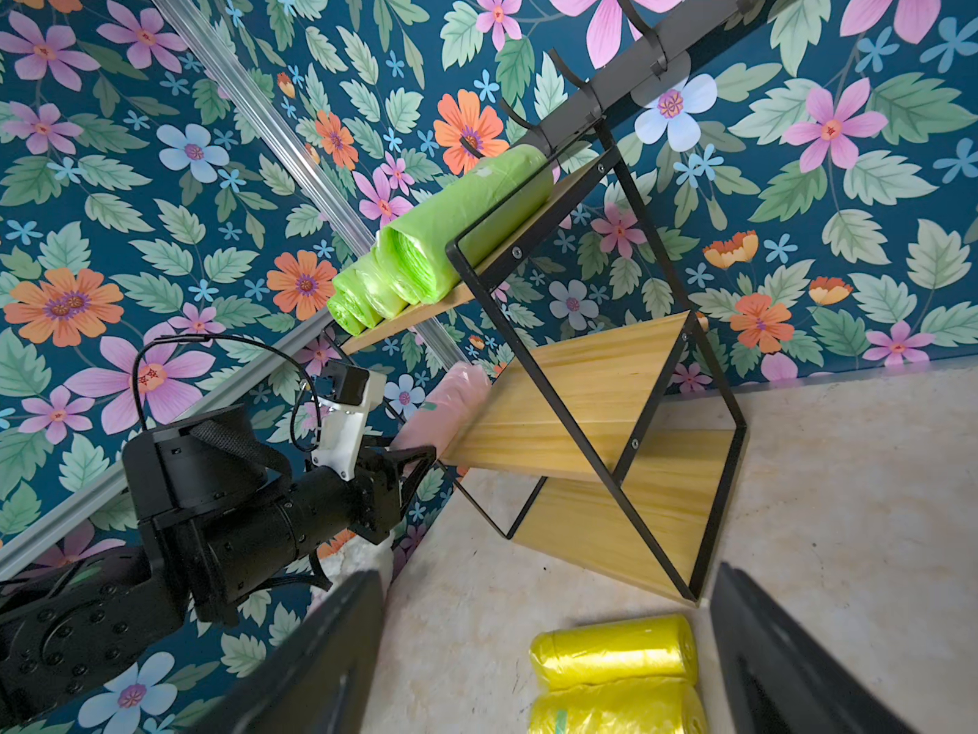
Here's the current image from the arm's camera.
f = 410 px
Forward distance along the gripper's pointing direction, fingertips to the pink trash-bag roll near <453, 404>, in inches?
13.3 inches.

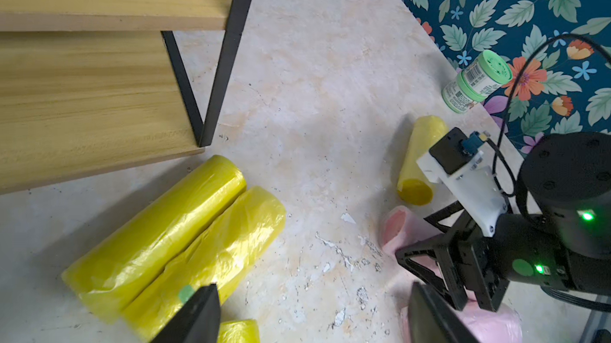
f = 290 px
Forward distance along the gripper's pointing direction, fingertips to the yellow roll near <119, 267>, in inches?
3.3 inches.

